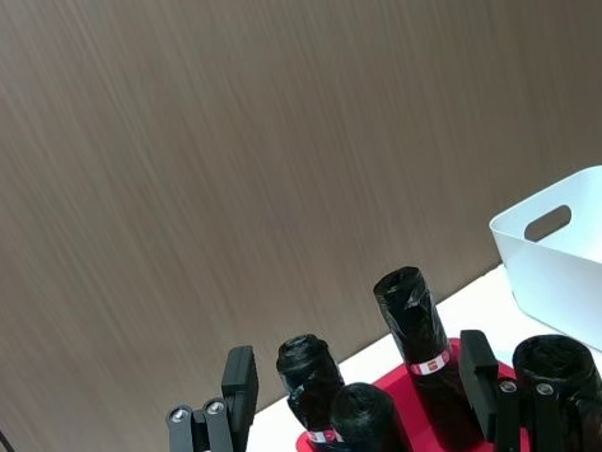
Input: How far into the scene is pixel (131, 395), counting from the camera?
a: 20.8 inches
b: 6.4 inches
c: 11.5 inches
Output: a
Input: Along the viewing direction, how far away is pixel (270, 448)?
a: 103.6 inches
b: 20.9 inches
c: 60.8 inches
d: 35.6 inches
Output: b
Input: Give the depth of pixel (570, 63) relative to the camera.
a: 17.8 inches
b: 26.2 inches
Output: b
Input: Pixel (302, 294) is how far from the camera?
a: 13.1 inches
b: 22.9 inches
Output: b
Input: Find the real distance, not the image one, between pixel (131, 395) and pixel (570, 247).
a: 20.9 inches
b: 14.3 inches
Output: a
Input: In this picture, how far from the camera is pixel (103, 136)?
a: 10.8 inches
b: 3.6 inches
c: 6.2 inches
d: 18.6 inches
Output: d
